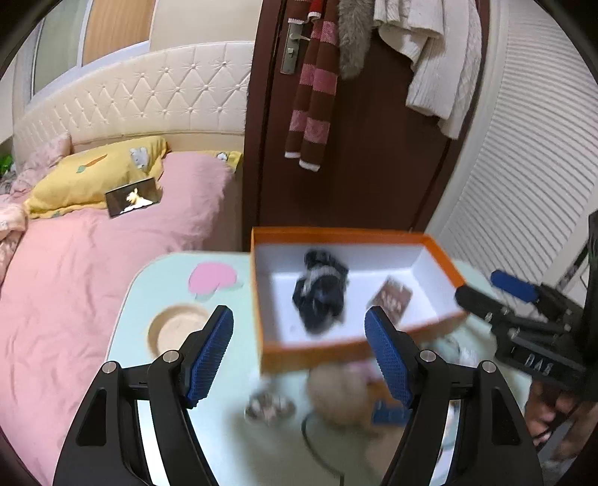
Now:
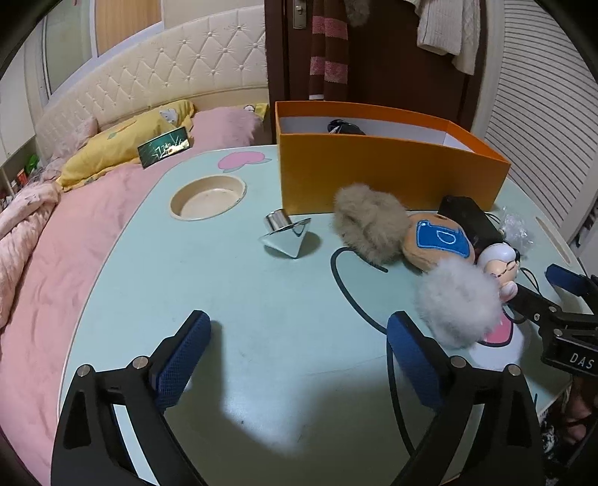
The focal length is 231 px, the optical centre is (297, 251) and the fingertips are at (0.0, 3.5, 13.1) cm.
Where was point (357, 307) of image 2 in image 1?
[321, 462]
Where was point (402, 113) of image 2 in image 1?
[381, 236]
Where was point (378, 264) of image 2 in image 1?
[339, 428]
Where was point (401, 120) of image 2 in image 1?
[376, 241]
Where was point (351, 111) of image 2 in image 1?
[328, 238]
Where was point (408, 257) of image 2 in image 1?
[362, 428]
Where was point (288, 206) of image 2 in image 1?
[264, 373]
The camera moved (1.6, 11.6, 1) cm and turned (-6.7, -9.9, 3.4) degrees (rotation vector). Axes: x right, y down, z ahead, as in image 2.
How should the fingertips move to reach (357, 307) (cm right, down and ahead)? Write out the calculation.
Match in image 1: (321, 462)
Lens distortion: too large to triangulate
Depth: about 12.4 cm
Right of the camera = (x - centre x) * depth / focal length = (357 - 297) * 12.4 / 231 = 3.2 cm
Down from the camera = (y - centre y) * depth / focal length = (307 - 251) * 12.4 / 231 = 3.0 cm
Offset = (right, down, depth) - fingertips = (3.2, 3.0, 12.4) - (0.0, 3.5, 13.1) = (3.2, -0.5, -0.7) cm
Would the fingertips close on that exact spot? maybe
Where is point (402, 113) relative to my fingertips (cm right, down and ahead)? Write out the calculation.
Match in image 1: (381, 236)
Lens distortion: too large to triangulate
Depth: about 22.9 cm
Right of the camera: about 13.1 cm
Down from the camera: about -17.4 cm
Offset = (right, down, depth) - fingertips = (13.1, -17.4, 22.9) - (0.0, 3.5, 13.1) = (13.1, -20.9, 9.8) cm
Would the fingertips close on that exact spot? no
